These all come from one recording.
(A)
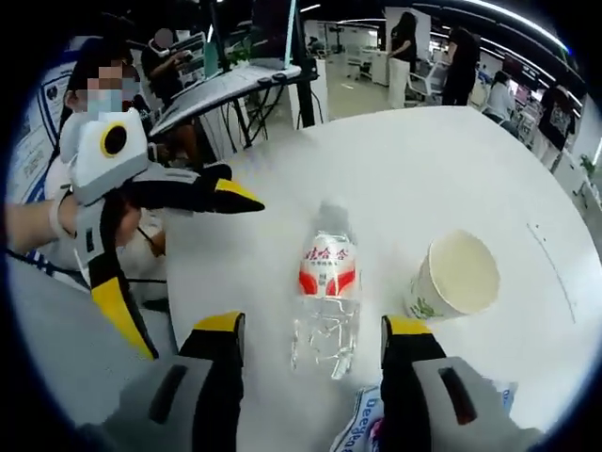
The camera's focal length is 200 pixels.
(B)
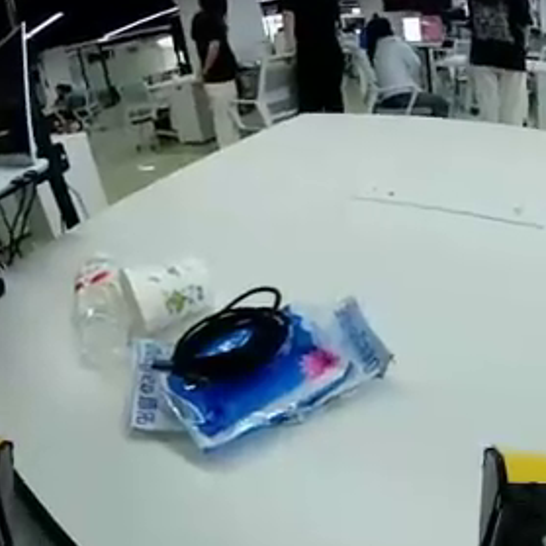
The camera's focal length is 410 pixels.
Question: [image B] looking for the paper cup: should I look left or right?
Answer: left

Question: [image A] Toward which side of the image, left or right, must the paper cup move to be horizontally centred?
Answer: left

